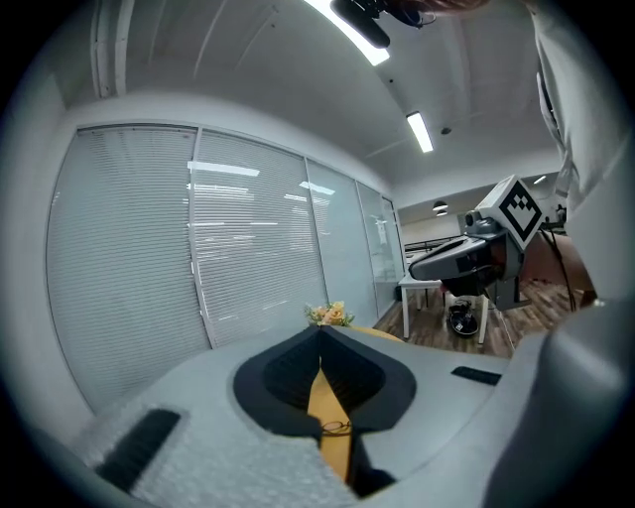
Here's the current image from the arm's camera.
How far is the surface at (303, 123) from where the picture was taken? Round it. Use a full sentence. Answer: The picture puts the surface at (303, 123) at a depth of 1.6 metres.
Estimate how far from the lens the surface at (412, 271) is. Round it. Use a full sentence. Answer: The picture puts the surface at (412, 271) at a depth of 0.2 metres.
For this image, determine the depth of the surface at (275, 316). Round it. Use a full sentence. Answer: The distance between the lens and the surface at (275, 316) is 1.1 metres.
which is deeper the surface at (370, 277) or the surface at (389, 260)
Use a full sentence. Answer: From the camera's viewpoint, the farther of the surface at (370, 277) and the surface at (389, 260) is the surface at (389, 260).
